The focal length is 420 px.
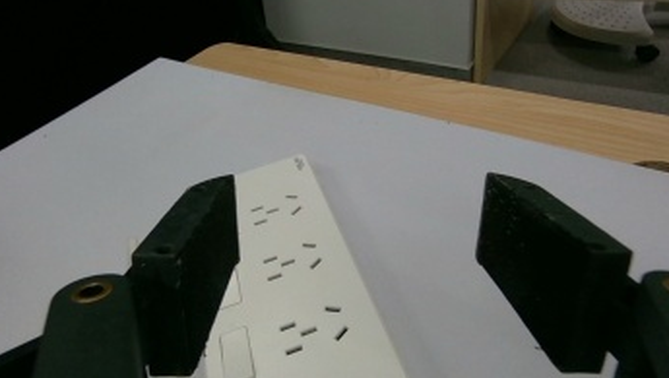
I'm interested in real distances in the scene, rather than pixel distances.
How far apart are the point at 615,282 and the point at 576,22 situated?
171.4cm

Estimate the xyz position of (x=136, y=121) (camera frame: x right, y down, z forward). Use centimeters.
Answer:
(-20.7, -7.1, 43.2)

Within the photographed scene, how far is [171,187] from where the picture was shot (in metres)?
0.34

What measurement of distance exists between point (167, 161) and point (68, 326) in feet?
1.08

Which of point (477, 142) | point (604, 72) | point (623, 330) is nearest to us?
point (623, 330)

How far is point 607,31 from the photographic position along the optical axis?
140.6 centimetres

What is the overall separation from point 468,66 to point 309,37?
0.60 m

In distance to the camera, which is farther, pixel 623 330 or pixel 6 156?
pixel 6 156

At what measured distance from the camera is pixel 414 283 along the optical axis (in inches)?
9.45

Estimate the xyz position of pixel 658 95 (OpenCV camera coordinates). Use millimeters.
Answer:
(942, -272, 1236)

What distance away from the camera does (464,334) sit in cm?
21.5

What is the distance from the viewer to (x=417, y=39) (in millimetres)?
1398

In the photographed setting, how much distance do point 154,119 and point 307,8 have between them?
123.5 cm

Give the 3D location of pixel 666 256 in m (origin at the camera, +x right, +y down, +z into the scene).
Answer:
(0.176, 0.036, 0.228)

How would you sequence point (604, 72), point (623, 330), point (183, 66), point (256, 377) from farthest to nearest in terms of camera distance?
point (604, 72) > point (183, 66) > point (256, 377) > point (623, 330)

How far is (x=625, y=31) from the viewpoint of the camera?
137.7 centimetres

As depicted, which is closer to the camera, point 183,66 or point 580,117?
point 580,117

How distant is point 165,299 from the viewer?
0.233 feet

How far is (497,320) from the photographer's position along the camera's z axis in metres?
0.22

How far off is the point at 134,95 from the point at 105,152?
0.350ft

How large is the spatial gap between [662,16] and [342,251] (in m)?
1.93

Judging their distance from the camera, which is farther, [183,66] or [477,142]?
[183,66]

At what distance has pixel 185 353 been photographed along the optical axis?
7.4 centimetres
